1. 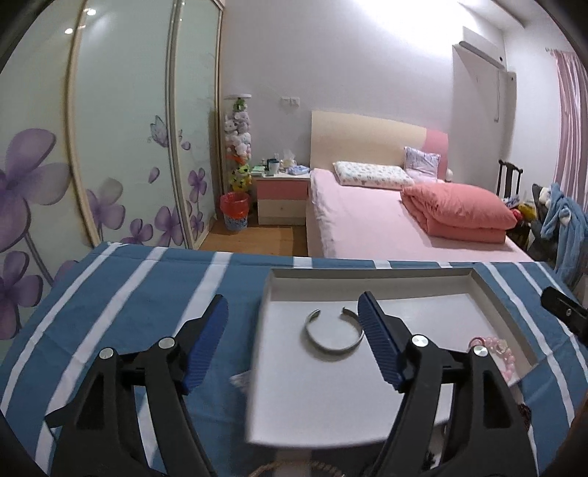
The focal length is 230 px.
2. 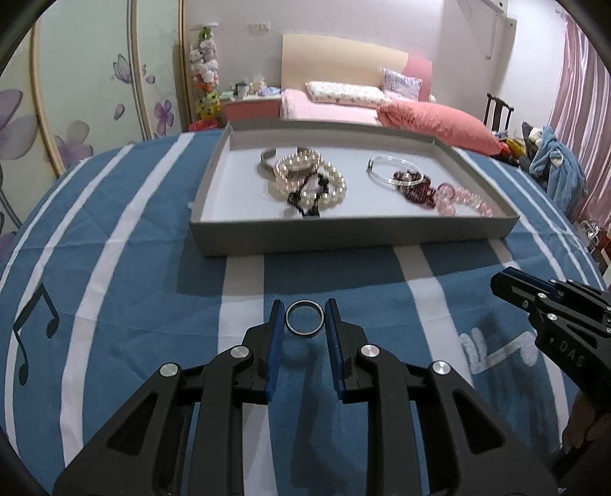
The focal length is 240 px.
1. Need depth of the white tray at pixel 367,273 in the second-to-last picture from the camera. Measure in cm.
roughly 28 centimeters
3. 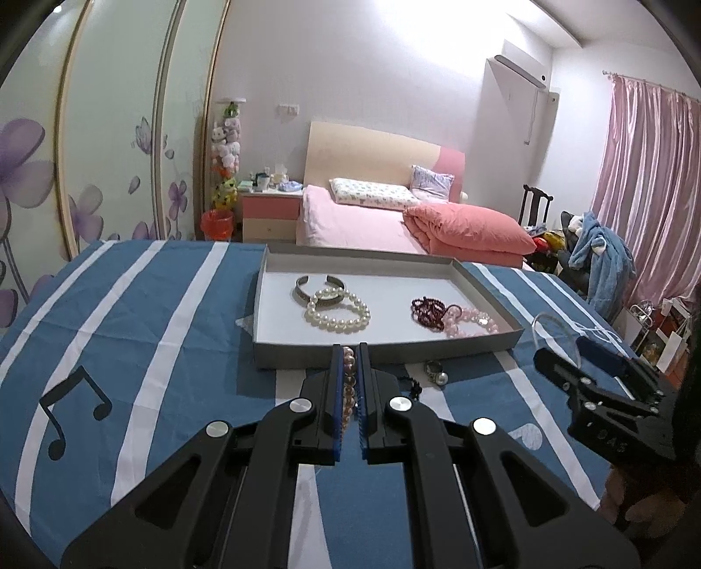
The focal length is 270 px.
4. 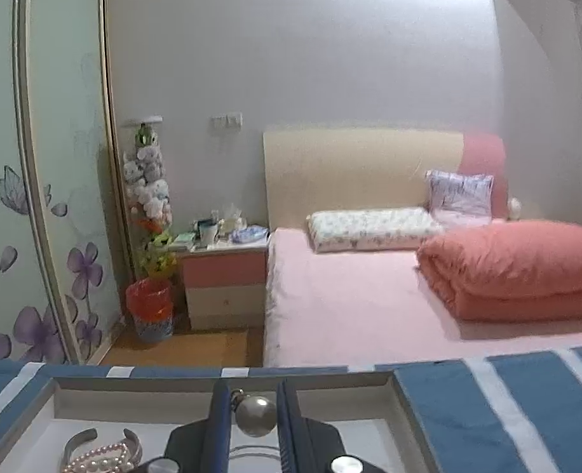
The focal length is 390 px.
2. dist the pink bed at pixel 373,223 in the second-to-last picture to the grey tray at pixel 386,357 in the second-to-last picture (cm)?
roughly 141 centimeters
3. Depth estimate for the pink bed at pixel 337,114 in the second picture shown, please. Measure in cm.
roughly 134 centimeters
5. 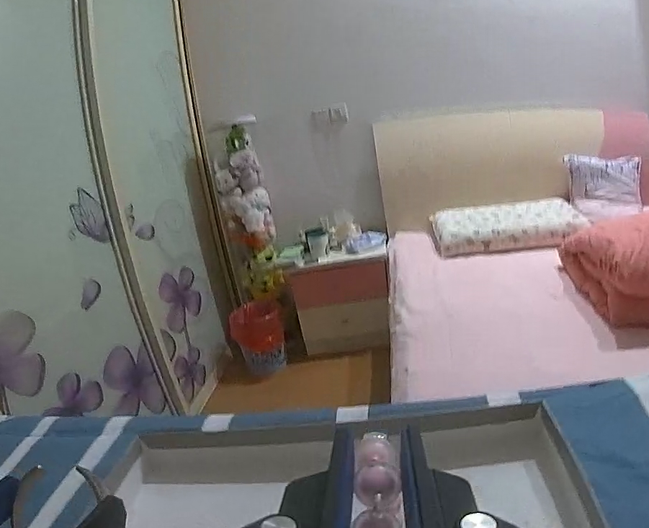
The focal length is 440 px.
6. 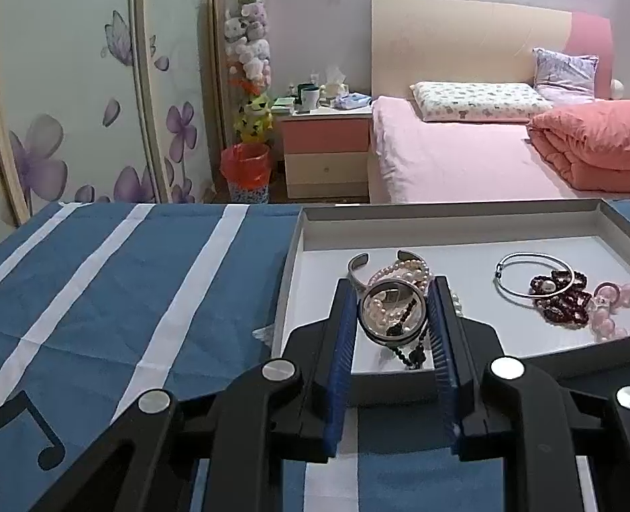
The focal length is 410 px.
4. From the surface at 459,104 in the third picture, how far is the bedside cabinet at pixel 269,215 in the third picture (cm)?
roughly 203 centimeters
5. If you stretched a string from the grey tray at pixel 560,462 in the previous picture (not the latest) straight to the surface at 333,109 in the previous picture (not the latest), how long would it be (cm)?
roughly 208 centimeters
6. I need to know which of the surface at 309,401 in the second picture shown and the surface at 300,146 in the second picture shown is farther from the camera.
the surface at 300,146 in the second picture shown
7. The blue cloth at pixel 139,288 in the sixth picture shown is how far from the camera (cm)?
roughly 35 centimeters
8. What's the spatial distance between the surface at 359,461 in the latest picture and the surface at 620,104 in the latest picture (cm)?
roughly 153 centimeters
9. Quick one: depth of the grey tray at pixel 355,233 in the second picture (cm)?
roughly 16 centimeters
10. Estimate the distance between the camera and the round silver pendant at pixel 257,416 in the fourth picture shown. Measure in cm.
roughly 11 centimeters
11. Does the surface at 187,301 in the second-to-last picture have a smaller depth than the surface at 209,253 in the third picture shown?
no
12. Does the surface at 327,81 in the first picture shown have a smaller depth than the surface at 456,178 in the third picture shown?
yes
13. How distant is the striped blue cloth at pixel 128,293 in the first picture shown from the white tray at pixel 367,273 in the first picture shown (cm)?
roughly 34 centimeters
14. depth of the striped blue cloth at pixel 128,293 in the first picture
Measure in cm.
roughly 26 centimeters
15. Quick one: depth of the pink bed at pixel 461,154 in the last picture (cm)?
roughly 139 centimeters
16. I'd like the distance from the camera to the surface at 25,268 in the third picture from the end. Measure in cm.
roughly 125 centimeters
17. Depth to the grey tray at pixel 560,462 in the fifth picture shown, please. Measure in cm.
roughly 23 centimeters
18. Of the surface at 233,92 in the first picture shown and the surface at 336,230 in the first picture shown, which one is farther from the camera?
the surface at 233,92 in the first picture shown
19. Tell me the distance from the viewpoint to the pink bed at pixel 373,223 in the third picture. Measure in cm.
roughly 159 centimeters
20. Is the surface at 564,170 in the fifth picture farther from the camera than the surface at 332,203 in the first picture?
yes
